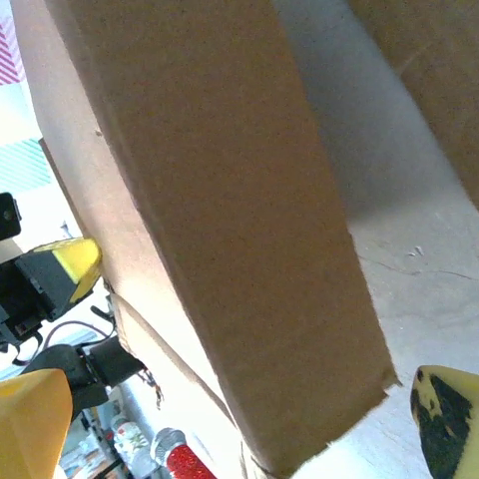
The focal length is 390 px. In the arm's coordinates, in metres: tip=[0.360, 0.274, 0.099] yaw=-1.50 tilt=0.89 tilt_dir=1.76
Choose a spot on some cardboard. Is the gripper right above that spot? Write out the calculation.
Cardboard: pixel (179, 127)
Spot straight below the gripper: (243, 385)
Offset right in the image ≈ -0.025 m
Offset up in the image ≈ 0.056 m
Image right, in the arm's axes = (cos(yaw), sin(yaw)) = (cos(-1.50), sin(-1.50)) = (0.071, -0.997)
Image up, in the arm's axes = (-sin(yaw), cos(yaw)) = (0.997, 0.071)
Move = offset right * image right + offset up * image up = -0.025 * (0.071, -0.997) + 0.056 * (0.997, 0.071) = (0.054, 0.029) m
New position = tip + move = (0.360, 0.274) + (0.054, 0.029) = (0.414, 0.303) m
Distance to move = sqrt(0.054^2 + 0.029^2) = 0.061 m
Lined up (within 0.02 m)? 0.061 >= 0.02, so no
